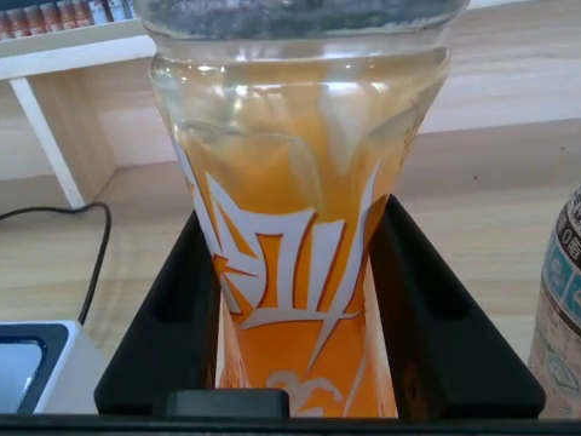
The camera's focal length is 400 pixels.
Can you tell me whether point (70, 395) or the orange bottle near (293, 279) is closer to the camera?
orange bottle near (293, 279)
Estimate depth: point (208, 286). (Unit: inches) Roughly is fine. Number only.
3
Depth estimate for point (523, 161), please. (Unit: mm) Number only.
424
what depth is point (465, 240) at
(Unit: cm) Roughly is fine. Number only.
34
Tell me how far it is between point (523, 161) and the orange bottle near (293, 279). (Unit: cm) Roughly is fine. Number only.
41
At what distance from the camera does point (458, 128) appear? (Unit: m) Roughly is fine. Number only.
0.48
